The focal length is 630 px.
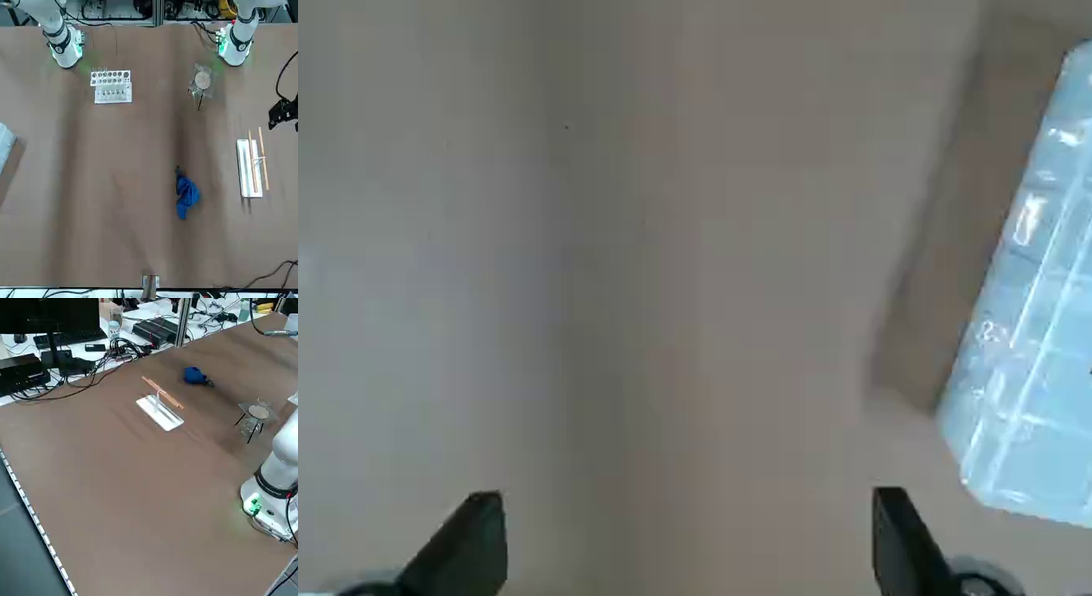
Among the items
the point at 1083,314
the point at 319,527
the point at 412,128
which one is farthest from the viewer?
the point at 319,527

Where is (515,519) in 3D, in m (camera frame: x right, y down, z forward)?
(-0.174, 0.214, 0.621)

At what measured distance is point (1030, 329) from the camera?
449mm

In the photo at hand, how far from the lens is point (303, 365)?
59.4 centimetres

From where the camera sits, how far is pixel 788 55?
0.494 metres

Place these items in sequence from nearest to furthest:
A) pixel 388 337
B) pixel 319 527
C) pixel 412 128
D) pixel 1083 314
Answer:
1. pixel 1083 314
2. pixel 412 128
3. pixel 388 337
4. pixel 319 527

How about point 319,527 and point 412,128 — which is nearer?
point 412,128

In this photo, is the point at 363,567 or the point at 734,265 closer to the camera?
the point at 734,265

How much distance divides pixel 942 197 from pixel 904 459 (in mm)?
246

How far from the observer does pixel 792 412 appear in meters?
0.573

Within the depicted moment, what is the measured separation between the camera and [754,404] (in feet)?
1.882

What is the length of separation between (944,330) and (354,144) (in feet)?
1.755

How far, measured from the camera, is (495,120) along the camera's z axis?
1.720 feet

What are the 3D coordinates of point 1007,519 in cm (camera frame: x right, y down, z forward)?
(30.0, 21.3, 58.7)

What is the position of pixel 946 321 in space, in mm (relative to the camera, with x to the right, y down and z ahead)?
(223, 21, 541)

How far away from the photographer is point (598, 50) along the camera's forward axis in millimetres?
504

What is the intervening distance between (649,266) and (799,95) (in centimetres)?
19.2

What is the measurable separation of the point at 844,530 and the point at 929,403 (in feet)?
0.494

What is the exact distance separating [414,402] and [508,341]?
111 millimetres

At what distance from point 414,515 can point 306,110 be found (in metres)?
0.386

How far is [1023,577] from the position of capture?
60.2 cm

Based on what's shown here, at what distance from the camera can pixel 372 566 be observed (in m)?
0.645
